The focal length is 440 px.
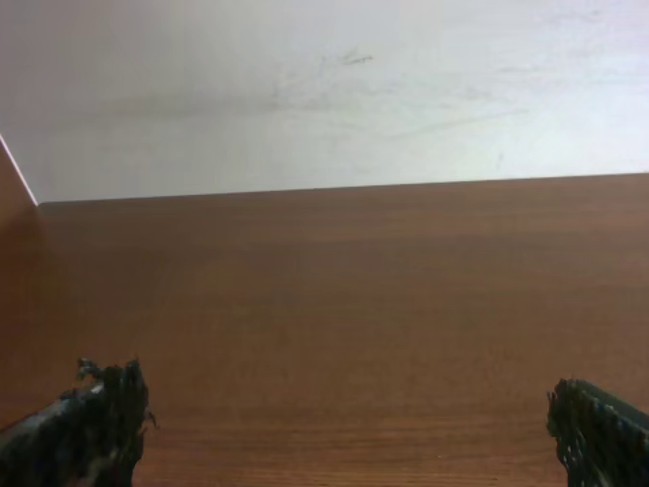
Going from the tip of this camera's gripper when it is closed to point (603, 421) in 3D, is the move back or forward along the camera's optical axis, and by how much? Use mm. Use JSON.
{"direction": "back", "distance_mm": 19}

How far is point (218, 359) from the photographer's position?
0.36m

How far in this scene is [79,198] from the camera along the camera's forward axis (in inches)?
28.14

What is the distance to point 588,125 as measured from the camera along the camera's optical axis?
53.9cm

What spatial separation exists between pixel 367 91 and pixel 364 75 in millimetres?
20

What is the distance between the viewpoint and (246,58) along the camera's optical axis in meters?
0.57

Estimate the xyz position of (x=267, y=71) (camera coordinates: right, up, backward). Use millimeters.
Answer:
(-73, 222, -570)

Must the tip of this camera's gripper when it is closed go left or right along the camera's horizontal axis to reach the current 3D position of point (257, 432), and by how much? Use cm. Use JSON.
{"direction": "left", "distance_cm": 5.0}

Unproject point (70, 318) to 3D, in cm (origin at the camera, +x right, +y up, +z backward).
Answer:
(-24.2, -7.2, -43.7)

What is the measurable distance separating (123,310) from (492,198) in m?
0.44

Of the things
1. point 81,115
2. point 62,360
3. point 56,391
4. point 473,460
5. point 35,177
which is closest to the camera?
point 473,460

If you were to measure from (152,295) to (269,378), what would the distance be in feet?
0.60

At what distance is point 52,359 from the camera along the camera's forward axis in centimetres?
38.8

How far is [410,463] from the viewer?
25.9 centimetres

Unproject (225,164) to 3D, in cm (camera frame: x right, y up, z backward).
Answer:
(-14.2, 11.4, -64.7)

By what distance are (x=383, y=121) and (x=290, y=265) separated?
24.5cm

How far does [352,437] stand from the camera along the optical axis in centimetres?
28.1

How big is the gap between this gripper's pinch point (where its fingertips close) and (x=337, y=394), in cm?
23.0

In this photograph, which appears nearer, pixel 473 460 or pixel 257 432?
pixel 473 460

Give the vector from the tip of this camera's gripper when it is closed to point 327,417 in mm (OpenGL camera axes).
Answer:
(-4, -84, -202)

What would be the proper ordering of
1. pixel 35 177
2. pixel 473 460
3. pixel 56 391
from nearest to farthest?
1. pixel 473 460
2. pixel 56 391
3. pixel 35 177

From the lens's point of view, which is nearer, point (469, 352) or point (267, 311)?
point (469, 352)

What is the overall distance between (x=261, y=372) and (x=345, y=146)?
36.1 cm

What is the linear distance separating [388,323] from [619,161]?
42.7cm

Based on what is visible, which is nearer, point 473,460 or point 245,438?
point 473,460

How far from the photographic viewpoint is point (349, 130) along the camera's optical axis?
59.3 centimetres

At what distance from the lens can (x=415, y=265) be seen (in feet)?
1.44
